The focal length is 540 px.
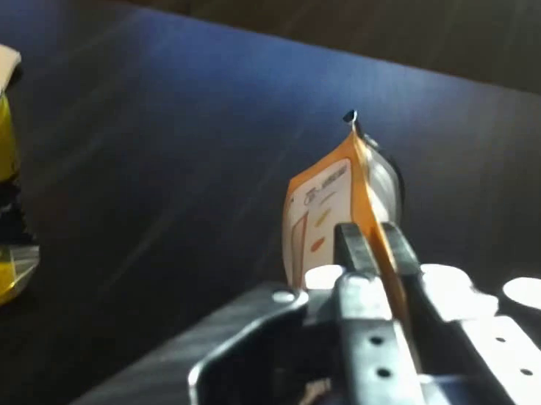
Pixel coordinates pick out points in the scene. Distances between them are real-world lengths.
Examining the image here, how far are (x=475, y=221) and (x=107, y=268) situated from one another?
302 mm

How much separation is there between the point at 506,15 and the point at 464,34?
86 millimetres

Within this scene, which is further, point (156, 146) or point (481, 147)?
point (481, 147)

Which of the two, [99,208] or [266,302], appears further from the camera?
[99,208]

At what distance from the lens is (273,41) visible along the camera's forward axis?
0.613 meters

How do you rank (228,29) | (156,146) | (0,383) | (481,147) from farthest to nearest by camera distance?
(228,29) > (481,147) > (156,146) > (0,383)

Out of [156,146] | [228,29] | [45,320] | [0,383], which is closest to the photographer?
[0,383]

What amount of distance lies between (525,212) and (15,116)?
449 millimetres

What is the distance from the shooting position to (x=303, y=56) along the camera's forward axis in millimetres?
602

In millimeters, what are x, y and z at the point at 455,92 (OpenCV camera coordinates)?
(209, -125, 607)

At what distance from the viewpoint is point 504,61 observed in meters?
1.171

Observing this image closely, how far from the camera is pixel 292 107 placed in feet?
1.739

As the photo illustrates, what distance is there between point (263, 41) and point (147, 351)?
0.399m

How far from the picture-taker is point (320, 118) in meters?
0.524

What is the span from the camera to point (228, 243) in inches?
15.58

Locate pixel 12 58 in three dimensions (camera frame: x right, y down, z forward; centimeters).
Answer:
(-22.9, -12.8, 47.6)

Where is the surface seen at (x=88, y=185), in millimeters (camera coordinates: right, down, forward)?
(-139, -13, 411)

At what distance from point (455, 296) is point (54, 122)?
0.411 m

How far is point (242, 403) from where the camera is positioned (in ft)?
0.364

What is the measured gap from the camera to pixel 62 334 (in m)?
0.324

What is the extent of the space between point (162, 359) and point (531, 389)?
0.204 ft

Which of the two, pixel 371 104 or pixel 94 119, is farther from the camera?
pixel 371 104

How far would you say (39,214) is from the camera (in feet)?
1.259
